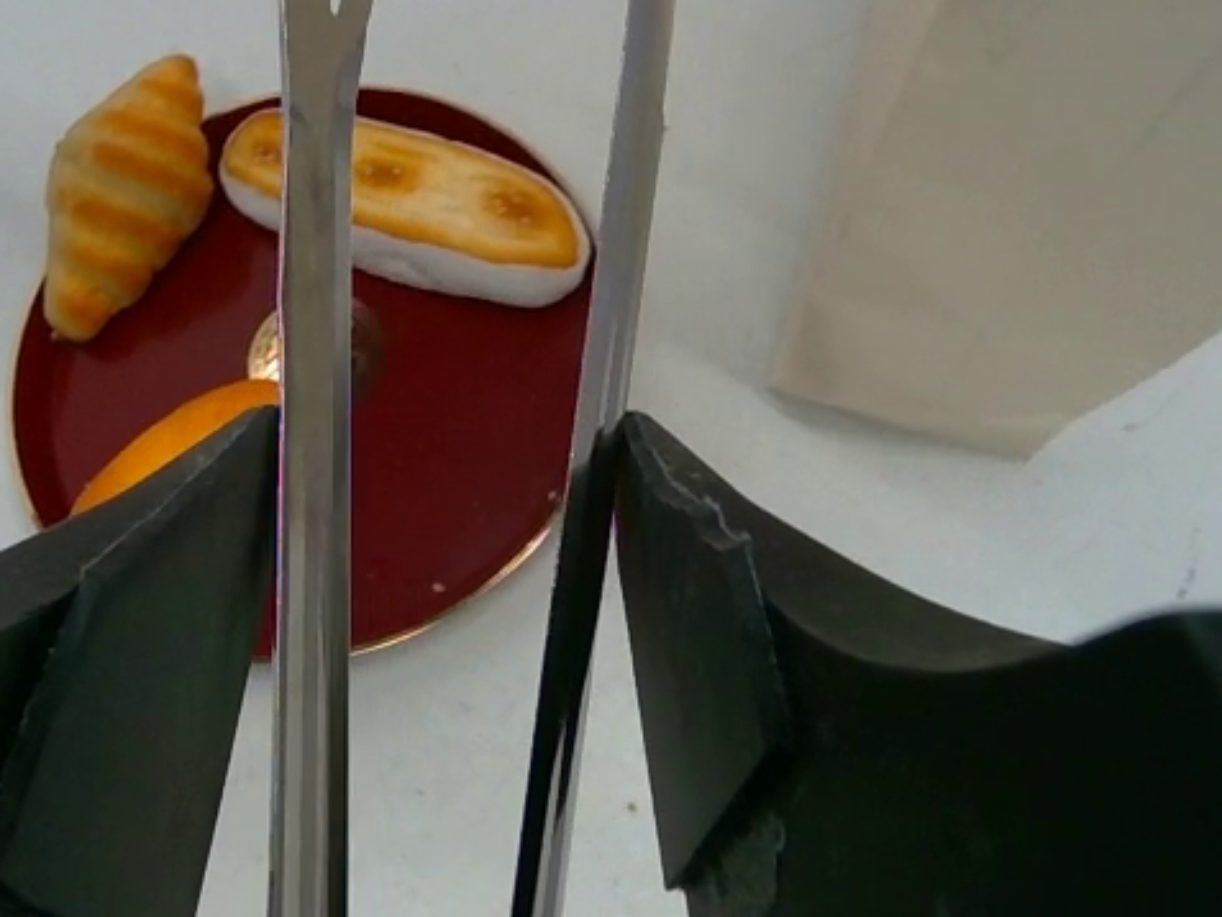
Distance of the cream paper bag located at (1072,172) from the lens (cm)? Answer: 26.7cm.
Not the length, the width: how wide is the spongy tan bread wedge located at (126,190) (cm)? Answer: 7.7cm.
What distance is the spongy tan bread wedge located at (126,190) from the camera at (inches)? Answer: 19.1in.
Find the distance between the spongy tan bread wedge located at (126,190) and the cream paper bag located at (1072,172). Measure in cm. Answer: 39.9cm.
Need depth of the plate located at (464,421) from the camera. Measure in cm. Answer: 48.6cm.
